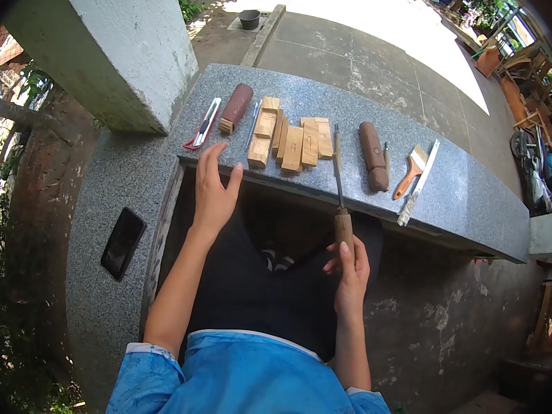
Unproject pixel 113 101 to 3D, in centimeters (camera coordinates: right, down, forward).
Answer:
(-31.8, -20.7, 28.6)

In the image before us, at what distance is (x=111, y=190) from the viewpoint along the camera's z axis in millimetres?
395

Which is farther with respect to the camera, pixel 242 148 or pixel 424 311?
pixel 424 311

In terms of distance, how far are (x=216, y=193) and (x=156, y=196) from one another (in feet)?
0.54

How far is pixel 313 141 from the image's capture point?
1.386 feet

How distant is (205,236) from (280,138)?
0.23 meters

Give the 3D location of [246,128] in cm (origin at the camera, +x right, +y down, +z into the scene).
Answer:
(-6.4, -17.2, 44.2)

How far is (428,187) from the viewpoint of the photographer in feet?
1.48

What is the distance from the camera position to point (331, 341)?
15.93 inches

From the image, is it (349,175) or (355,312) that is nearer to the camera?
(355,312)

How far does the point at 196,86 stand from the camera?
1.514 feet

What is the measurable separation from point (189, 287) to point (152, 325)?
0.10m

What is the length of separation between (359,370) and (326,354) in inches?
3.75

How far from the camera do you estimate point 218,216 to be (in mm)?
350

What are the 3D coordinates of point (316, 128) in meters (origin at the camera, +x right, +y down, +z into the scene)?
(0.087, -0.168, 0.430)

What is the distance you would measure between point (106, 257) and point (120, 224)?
0.306 feet

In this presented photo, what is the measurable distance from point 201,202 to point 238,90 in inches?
10.36

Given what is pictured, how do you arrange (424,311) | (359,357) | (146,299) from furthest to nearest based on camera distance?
(424,311) > (146,299) > (359,357)

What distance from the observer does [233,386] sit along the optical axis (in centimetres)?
20.2

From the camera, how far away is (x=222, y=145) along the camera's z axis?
1.221ft

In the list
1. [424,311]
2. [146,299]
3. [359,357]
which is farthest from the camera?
[424,311]

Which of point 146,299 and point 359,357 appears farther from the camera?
point 146,299

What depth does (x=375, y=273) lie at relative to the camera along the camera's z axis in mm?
1030
